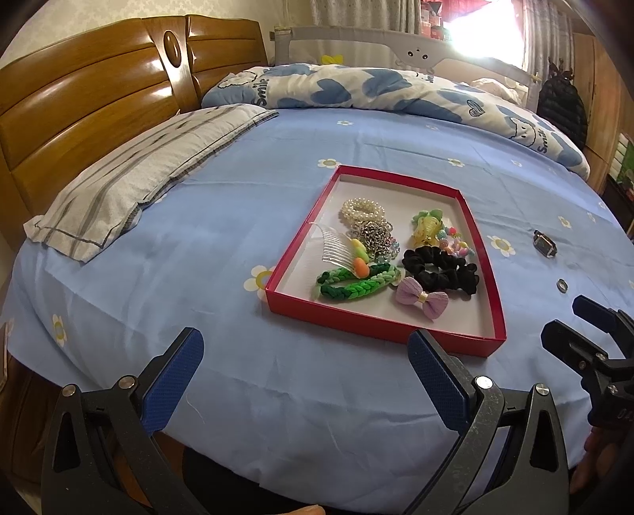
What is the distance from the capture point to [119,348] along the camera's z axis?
0.579 ft

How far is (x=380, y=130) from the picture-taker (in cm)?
60.3

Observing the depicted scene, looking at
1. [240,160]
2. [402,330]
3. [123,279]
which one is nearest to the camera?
[402,330]

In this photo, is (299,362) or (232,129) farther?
(232,129)

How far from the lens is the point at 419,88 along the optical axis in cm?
71.3

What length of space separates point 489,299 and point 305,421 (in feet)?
0.665

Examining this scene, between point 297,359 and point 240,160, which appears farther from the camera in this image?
point 240,160

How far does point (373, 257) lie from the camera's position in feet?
0.847

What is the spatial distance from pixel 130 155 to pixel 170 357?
1.950 feet

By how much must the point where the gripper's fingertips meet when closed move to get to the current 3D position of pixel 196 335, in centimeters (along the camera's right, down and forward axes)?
(-5.1, 0.0, -2.7)

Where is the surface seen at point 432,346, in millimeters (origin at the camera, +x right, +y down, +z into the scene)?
(53, 36, 88)

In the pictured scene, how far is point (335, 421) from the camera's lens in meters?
0.144

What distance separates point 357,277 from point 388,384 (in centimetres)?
10.0

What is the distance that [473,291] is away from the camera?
208mm

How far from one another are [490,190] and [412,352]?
480mm

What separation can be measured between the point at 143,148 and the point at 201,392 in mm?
599

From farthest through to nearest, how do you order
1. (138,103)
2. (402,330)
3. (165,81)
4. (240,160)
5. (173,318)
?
(165,81) → (138,103) → (240,160) → (173,318) → (402,330)

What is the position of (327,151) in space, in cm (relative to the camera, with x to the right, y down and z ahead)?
(4.8, -23.7, 49.3)

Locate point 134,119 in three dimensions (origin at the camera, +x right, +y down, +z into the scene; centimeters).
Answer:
(-60.1, -49.8, 59.3)

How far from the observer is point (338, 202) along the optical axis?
346 millimetres

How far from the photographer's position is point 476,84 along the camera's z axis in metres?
1.117

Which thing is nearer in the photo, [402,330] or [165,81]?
[402,330]

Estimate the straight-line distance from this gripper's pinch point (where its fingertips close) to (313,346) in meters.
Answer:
0.066

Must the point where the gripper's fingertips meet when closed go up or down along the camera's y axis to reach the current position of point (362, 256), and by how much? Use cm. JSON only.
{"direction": "up", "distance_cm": 3.9}

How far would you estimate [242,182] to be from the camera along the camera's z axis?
40.3 cm

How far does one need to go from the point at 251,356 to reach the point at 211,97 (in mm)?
964

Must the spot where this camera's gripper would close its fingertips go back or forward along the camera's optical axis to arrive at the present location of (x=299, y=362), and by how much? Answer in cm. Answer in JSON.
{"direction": "forward", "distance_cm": 4.8}
